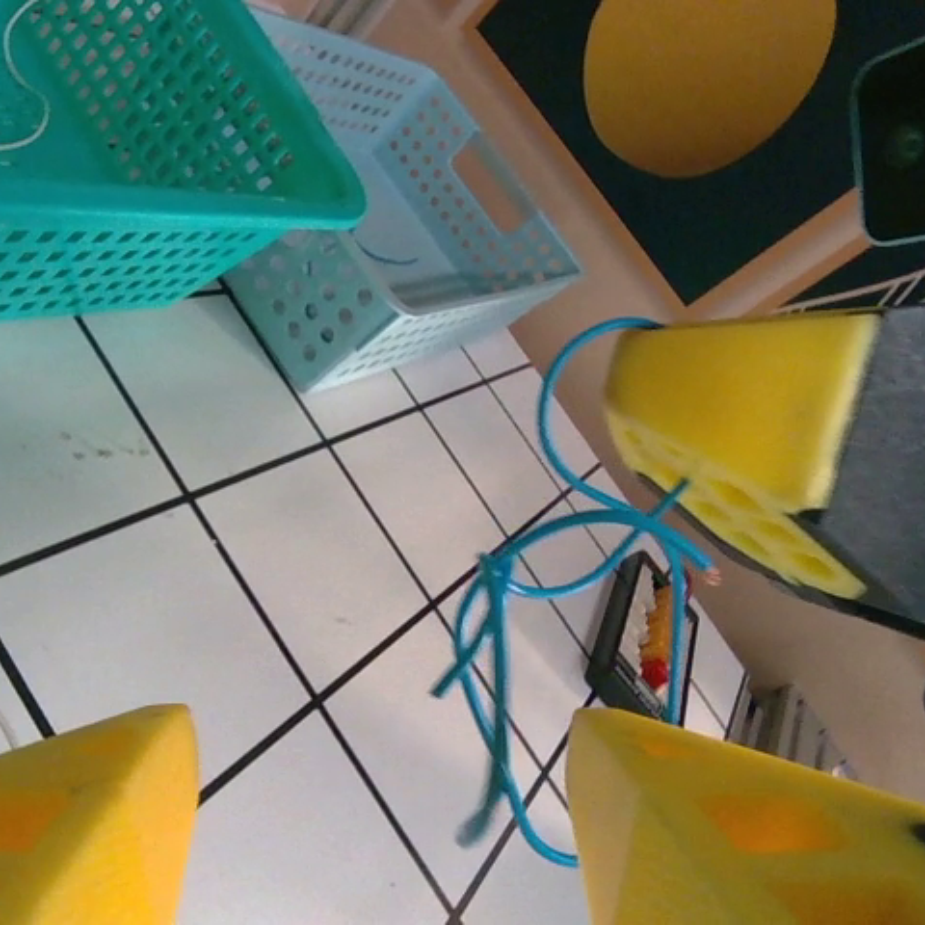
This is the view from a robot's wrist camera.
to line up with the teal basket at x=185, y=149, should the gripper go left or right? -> Left
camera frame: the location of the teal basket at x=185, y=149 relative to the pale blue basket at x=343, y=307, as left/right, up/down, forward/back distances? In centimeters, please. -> 7.7 centimeters left / 7.8 centimeters up / 0.3 centimeters forward
